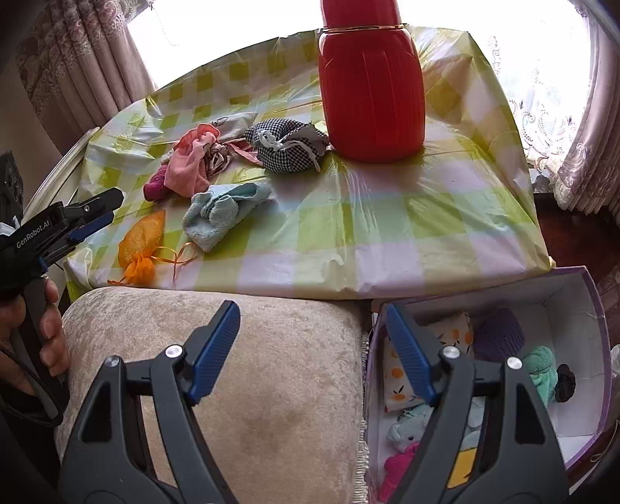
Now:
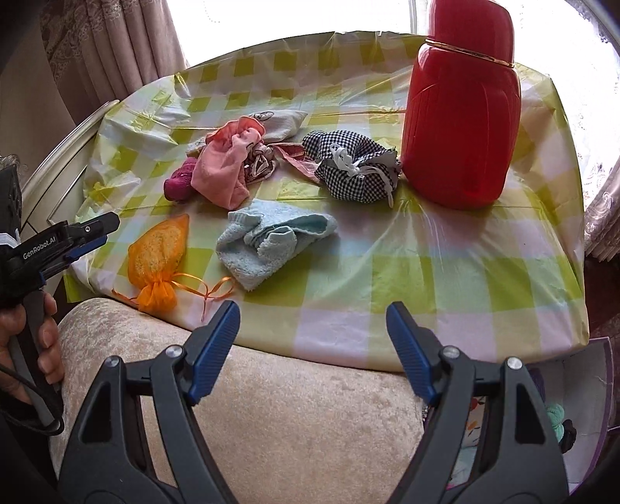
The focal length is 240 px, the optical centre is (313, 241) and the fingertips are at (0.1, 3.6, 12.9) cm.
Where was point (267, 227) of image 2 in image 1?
[214, 199]
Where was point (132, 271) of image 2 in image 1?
[121, 257]
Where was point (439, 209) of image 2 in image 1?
[364, 166]
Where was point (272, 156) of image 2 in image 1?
[227, 152]
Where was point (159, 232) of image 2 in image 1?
[141, 226]
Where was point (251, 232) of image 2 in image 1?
[204, 206]
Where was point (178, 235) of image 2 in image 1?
[156, 224]
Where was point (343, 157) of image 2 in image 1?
[267, 138]
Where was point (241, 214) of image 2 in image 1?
[198, 194]
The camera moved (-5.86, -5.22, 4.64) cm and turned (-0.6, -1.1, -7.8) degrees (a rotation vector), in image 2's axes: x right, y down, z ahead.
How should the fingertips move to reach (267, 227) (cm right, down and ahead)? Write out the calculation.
In image 1: (214, 199)
Lens distortion: too large to triangulate
Depth by eye: about 20.7 cm
Right of the camera = (x - centre x) * depth / focal length = (267 - 313) * 20.7 / 240 = -4.0 cm
Down from the camera = (y - centre y) * depth / focal length = (227 - 241) * 20.7 / 240 = -1.2 cm
Offset = (right, down, depth) - fingertips = (-4.0, -1.2, 20.7) - (0.1, 3.6, 12.9) = (-4.1, -4.8, 7.8) cm
If I closed now, would that point be between the fingertips? no
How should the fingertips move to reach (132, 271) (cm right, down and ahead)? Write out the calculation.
In image 1: (121, 257)
Lens distortion: too large to triangulate
Depth by eye: about 22.1 cm
Right of the camera: about -21.4 cm
Down from the camera: about 3.5 cm
Offset = (right, down, depth) - fingertips = (-21.4, 3.5, 22.1) - (0.1, 3.6, 12.9) = (-21.5, -0.1, 9.2) cm
If I closed now, would that point be between the fingertips? no
